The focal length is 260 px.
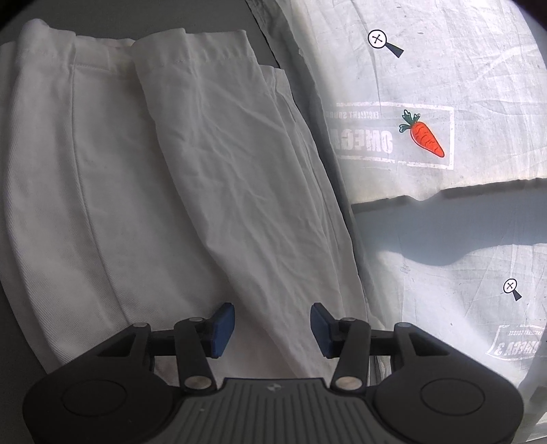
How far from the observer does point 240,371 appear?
14.8 centimetres

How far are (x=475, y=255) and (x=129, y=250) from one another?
388mm

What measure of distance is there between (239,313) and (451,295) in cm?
34.4

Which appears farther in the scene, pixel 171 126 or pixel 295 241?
pixel 295 241

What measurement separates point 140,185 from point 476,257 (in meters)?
0.39

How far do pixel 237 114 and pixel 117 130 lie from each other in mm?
80

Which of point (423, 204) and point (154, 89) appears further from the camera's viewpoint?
point (423, 204)

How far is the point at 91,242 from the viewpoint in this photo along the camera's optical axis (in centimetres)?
9.2

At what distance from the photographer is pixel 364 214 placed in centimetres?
34.9

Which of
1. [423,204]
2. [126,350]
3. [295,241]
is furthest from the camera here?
[423,204]

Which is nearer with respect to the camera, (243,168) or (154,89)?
(154,89)

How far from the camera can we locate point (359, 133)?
0.996ft

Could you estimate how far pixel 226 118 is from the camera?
0.14 m

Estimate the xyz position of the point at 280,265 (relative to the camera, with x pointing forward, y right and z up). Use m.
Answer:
(0.167, 0.006, -0.013)

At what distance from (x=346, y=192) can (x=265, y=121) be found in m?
0.20

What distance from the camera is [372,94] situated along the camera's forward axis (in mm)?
263

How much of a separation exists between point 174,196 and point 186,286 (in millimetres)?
51

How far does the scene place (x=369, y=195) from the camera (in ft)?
1.09

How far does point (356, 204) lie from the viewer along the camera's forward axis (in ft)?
1.15

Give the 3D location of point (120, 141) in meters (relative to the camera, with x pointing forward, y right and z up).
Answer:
(0.105, -0.078, 0.054)

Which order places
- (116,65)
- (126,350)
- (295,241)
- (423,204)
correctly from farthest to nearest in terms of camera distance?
(423,204), (295,241), (116,65), (126,350)

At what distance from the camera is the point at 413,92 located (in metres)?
0.23

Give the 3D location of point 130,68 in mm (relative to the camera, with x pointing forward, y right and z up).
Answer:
(107, -86, 109)
